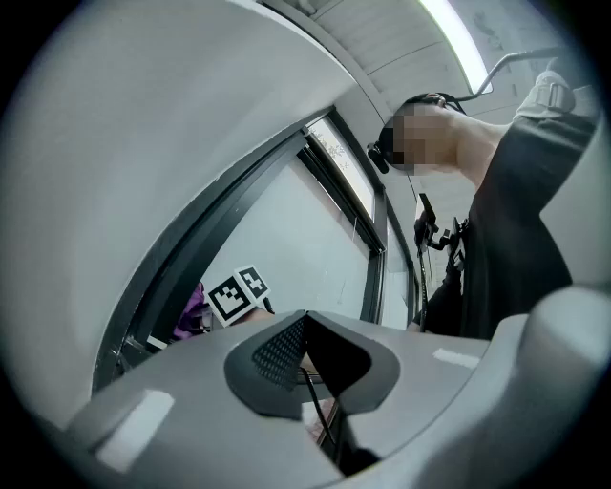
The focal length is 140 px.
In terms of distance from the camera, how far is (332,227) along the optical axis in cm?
71.0

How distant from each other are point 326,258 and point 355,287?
13.42 inches

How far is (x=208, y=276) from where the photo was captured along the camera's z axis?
0.283 m

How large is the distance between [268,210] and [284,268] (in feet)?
0.634

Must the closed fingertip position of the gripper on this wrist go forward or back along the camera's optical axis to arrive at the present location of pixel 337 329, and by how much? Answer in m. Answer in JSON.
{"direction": "back", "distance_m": 0.034}

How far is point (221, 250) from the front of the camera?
312 millimetres

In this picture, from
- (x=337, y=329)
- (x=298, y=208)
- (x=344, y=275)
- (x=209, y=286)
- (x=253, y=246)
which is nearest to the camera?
(x=337, y=329)

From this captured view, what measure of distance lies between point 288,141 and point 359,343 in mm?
551

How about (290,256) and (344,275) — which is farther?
(344,275)

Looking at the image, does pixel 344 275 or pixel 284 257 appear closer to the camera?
pixel 284 257

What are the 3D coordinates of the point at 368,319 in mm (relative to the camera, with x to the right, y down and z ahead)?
(359, 441, 742)

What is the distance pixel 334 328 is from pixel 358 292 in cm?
86.2

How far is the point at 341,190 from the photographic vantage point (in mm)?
688

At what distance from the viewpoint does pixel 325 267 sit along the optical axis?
24.33 inches

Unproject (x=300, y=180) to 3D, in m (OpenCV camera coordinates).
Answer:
(-0.024, -0.267, 0.574)

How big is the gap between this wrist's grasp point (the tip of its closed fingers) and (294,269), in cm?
38.1

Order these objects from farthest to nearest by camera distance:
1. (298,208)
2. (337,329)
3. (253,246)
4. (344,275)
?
(344,275) > (298,208) > (253,246) > (337,329)

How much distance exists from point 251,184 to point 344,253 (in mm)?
589

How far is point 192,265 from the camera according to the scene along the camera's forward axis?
8.43 inches

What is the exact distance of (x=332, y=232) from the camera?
70.4cm

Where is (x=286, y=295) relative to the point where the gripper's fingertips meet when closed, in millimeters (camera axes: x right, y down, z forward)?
(-70, 114, 336)

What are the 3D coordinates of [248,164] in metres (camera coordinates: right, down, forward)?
(-0.137, -0.189, 0.306)

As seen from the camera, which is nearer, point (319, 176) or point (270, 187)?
point (270, 187)

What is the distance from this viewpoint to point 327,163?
605mm

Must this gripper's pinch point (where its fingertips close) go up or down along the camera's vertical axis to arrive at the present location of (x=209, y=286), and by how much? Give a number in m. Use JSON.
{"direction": "down", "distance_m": 0.042}

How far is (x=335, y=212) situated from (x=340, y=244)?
171mm

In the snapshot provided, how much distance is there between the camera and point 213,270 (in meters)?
0.292
